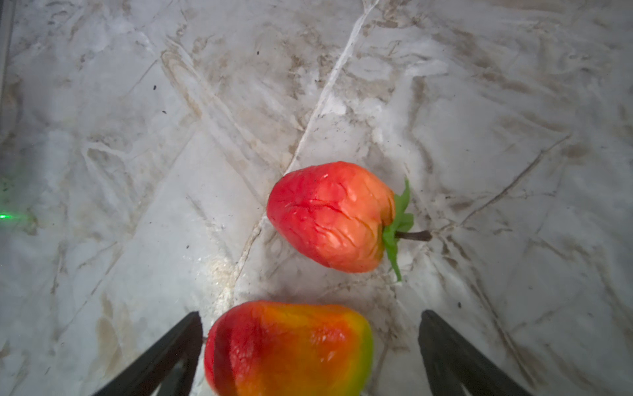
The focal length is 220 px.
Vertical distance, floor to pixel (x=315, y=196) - 4 cm
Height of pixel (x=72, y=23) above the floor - 0 cm
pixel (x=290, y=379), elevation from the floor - 4 cm
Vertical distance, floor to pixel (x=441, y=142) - 0 cm
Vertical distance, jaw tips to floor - 4 cm
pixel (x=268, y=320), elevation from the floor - 3 cm
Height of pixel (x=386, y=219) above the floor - 4 cm
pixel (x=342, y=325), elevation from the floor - 3 cm
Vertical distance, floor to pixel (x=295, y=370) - 4 cm
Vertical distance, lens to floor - 14 cm
